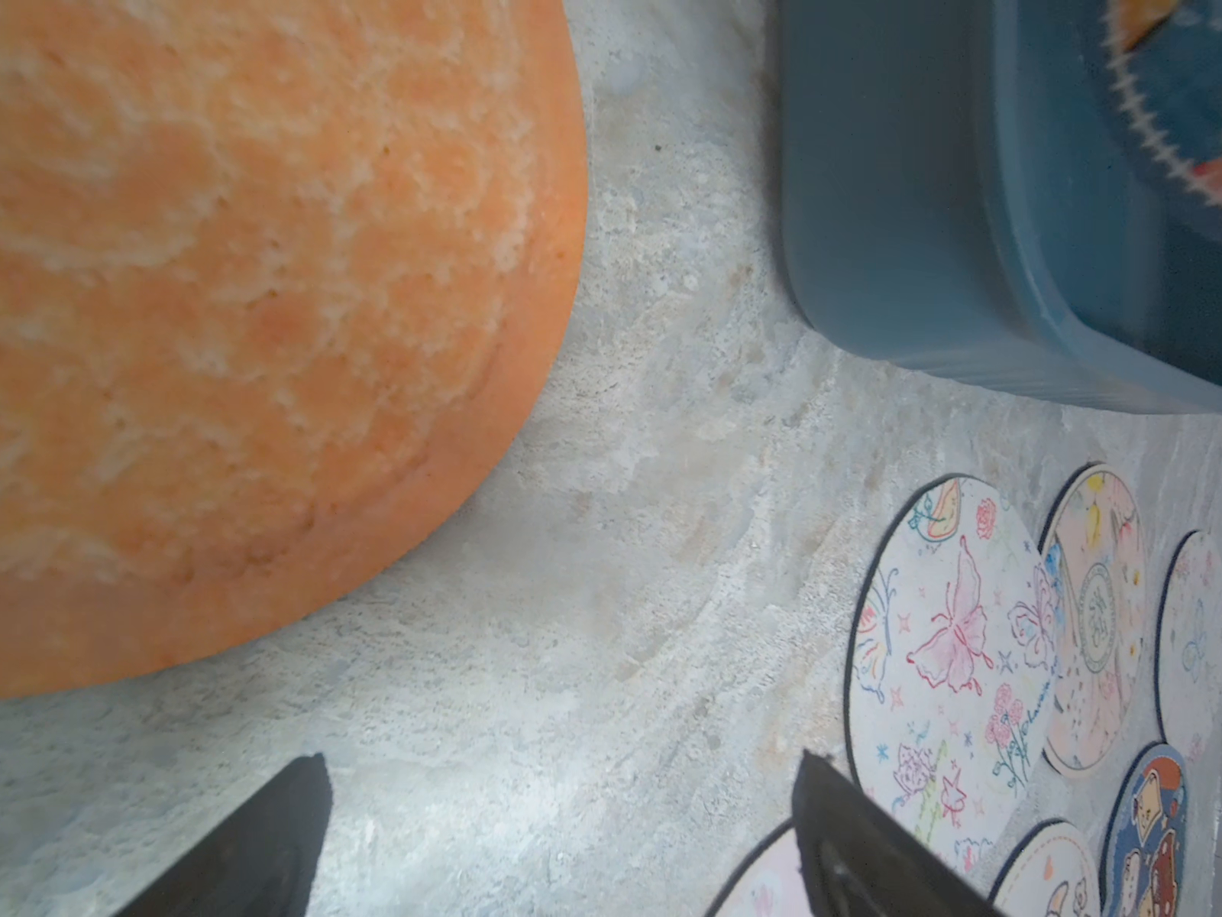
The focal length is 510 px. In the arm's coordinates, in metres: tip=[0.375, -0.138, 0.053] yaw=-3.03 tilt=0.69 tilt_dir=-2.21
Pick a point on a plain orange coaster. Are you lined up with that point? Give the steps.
Plain orange coaster: pixel (168, 319)
Where the gripper would land if lowered vertically: (493, 687)
Gap right in the picture ≈ -0.065 m
Gap up in the picture ≈ 0.077 m
Picture right, in the arm's axes = (cos(yaw), sin(yaw)) = (cos(-3.03), sin(-3.03)) = (-0.994, -0.111)
Picture up, in the arm's axes = (-sin(yaw), cos(yaw)) = (0.111, -0.994)
Move = gap right · picture right + gap up · picture up = -0.065 · (-0.994, -0.111) + 0.077 · (0.111, -0.994) = (0.073, -0.069) m
New position = tip + move = (0.375, -0.138) + (0.073, -0.069) = (0.448, -0.207) m
Distance to move = √(0.073² + (-0.069)²) = 0.100 m
Lined up (within 0.02 m)? 0.100 ≥ 0.02, so no
